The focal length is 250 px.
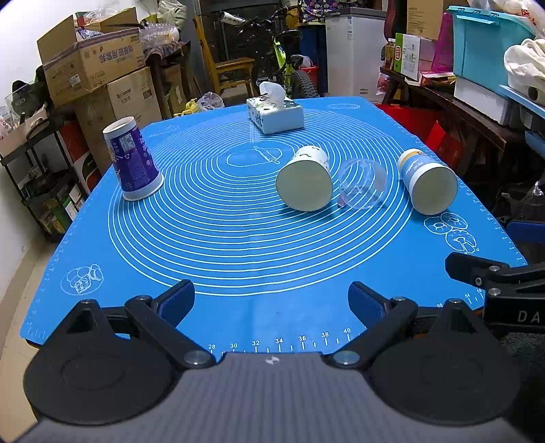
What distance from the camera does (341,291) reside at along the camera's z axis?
228mm

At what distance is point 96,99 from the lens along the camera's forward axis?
79.3 cm

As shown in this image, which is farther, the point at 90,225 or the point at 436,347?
the point at 90,225

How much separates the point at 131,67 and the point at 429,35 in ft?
4.47

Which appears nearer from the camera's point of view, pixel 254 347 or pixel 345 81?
pixel 254 347

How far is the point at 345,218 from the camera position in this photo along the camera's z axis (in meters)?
0.30

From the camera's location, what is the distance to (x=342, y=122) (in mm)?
527

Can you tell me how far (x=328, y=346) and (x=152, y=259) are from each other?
219 mm

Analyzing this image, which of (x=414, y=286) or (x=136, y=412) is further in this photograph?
(x=414, y=286)

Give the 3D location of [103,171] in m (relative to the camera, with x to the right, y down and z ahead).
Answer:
(-0.857, -0.258, 1.063)

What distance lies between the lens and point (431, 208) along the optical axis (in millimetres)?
280

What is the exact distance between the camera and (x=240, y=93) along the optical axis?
2.41m

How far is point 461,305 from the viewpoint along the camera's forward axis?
0.07m

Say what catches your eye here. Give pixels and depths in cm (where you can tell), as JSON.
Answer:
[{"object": "white cup", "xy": [305, 179], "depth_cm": 28.9}, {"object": "tissue box", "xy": [276, 114], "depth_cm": 47.7}, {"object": "mat", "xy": [238, 238], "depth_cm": 29.3}, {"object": "clear cup", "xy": [363, 184]}, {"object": "purple cup", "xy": [133, 160], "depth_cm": 34.1}]

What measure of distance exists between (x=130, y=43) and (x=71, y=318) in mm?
1326

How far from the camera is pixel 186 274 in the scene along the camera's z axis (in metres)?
0.26

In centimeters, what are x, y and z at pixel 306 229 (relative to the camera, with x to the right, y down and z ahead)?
(3.8, 0.7, 29.4)

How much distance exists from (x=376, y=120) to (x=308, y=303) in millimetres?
487
